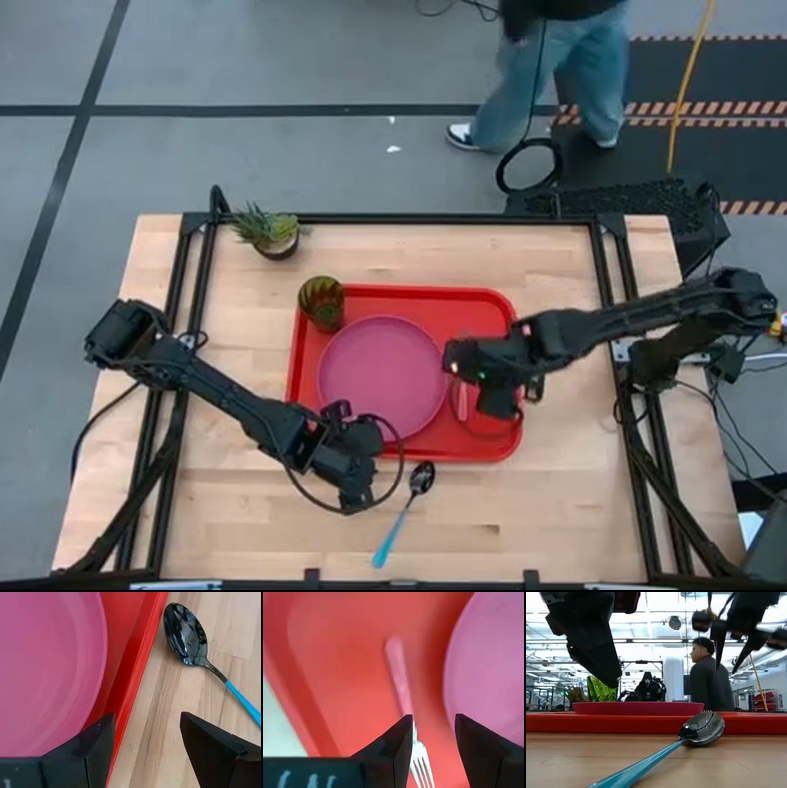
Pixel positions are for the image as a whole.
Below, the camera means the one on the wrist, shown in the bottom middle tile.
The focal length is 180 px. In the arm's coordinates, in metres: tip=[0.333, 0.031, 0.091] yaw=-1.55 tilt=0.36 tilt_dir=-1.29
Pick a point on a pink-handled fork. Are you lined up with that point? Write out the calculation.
Pink-handled fork: at (399, 684)
Spot straight below the gripper: (395, 684)
Gap right in the image ~ 0.004 m
Gap up in the image ~ 0.000 m
Image right, in the arm's axes = (cos(yaw), sin(yaw)) = (cos(-1.55), sin(-1.55)) = (0.021, -1.000)
Image up, in the arm's axes = (-sin(yaw), cos(yaw)) = (1.000, 0.021)
Move = gap right * image right + gap up * image up = 0.004 * (0.021, -1.000) + 0.000 * (1.000, 0.021) = (0.000, -0.004) m
Target = tip + move = (0.333, 0.031) + (0.000, -0.004) = (0.333, 0.027) m
Length of the move = sqrt(0.000**2 + (-0.004)**2) = 0.004 m
Lined up (within 0.02 m)? 0.004 < 0.02, so yes
